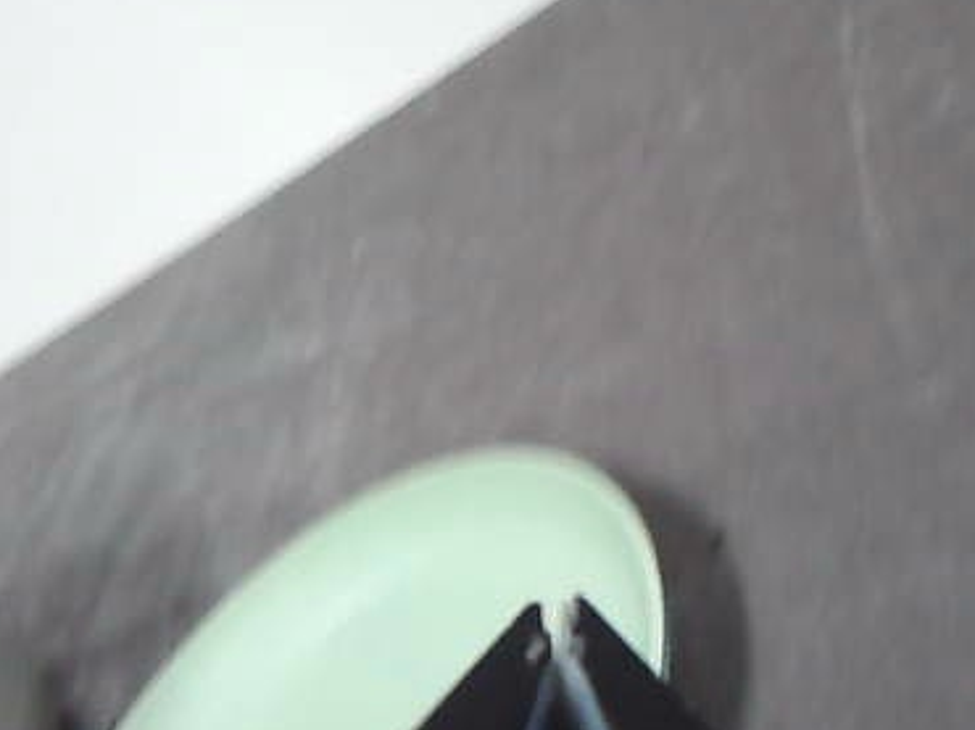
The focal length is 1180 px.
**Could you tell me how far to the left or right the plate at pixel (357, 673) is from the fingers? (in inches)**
left 2.3in

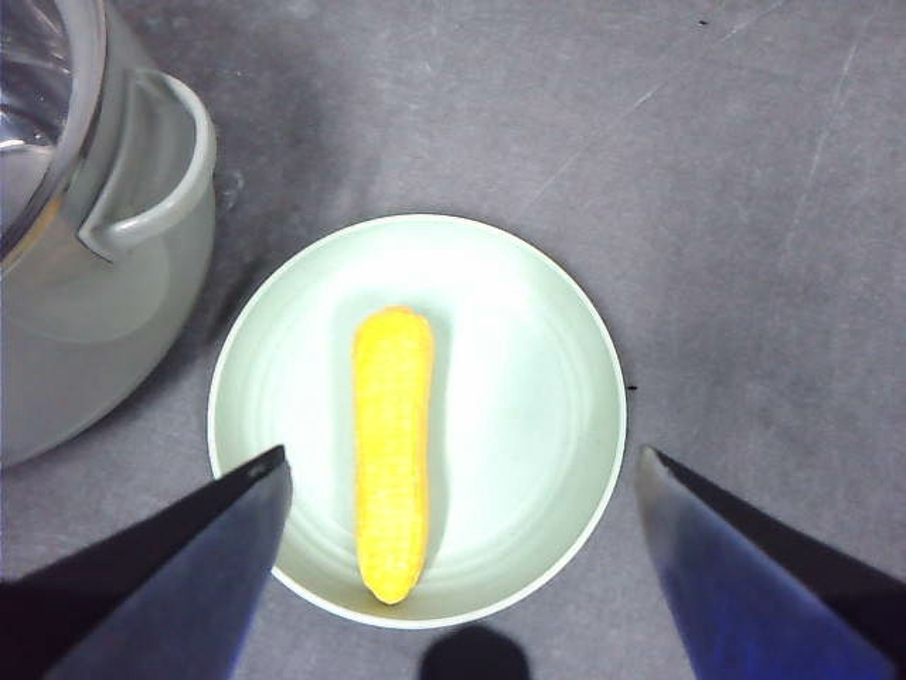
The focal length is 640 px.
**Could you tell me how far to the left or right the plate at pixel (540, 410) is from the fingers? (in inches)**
right 1.6in

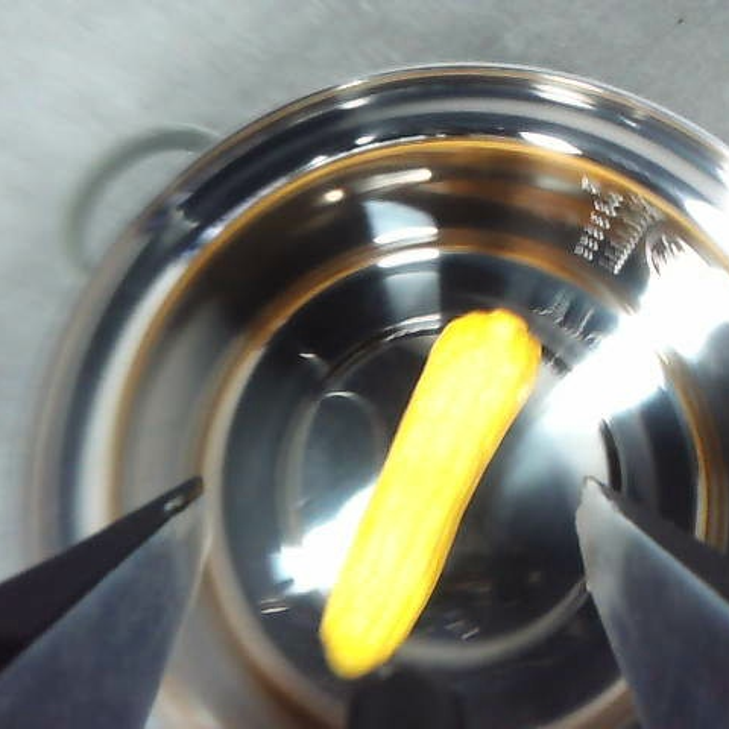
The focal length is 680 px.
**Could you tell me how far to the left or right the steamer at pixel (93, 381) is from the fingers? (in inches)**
left 3.4in

